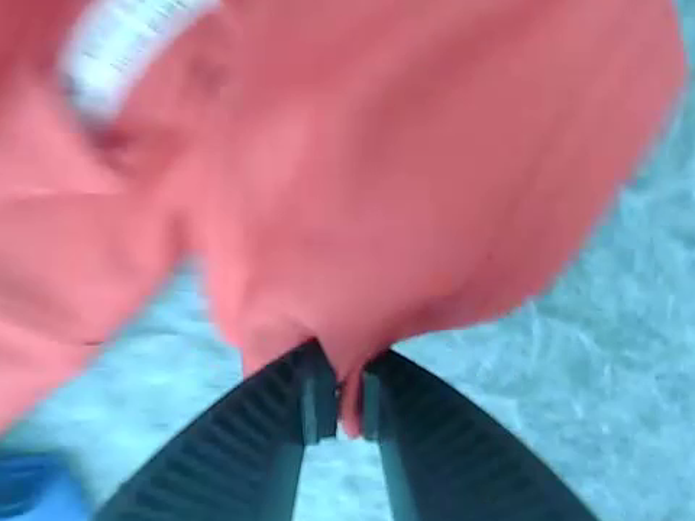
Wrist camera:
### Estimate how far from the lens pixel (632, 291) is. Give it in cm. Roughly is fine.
It's about 19 centimeters away.

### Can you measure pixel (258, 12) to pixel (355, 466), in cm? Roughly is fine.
I get 15 centimeters.

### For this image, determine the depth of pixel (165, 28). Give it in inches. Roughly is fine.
The camera is 6 inches from pixel (165, 28).

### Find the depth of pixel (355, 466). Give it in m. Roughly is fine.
It's 0.22 meters away.

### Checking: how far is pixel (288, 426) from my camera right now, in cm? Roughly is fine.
About 11 centimeters from the camera.

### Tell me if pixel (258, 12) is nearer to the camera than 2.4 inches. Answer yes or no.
no

